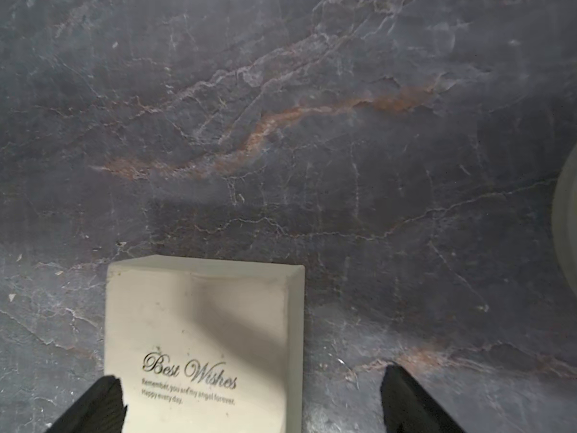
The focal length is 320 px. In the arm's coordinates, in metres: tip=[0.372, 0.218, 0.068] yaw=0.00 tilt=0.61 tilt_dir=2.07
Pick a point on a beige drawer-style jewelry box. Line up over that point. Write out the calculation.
Beige drawer-style jewelry box: at (201, 363)
Going straight down, the gripper lands at: (266, 375)
Gap right in the image: about -0.025 m
Gap up in the image: about 0.001 m
Image right, in the arm's axes = (cos(yaw), sin(yaw)) = (cos(0.00), sin(0.00)) = (1.000, 0.000)
Image up, in the arm's axes = (-sin(yaw), cos(yaw)) = (0.000, 1.000)
Move = gap right * image right + gap up * image up = -0.025 * (1.000, 0.000) + 0.001 * (0.000, 1.000) = (-0.025, 0.001) m
Goal = tip + move = (0.372, 0.218) + (-0.025, 0.001) = (0.347, 0.219) m
Length of the move = sqrt((-0.025)^2 + 0.001^2) = 0.025 m
Lined up to begin with (within 0.02 m)? 0.025 >= 0.02, so no
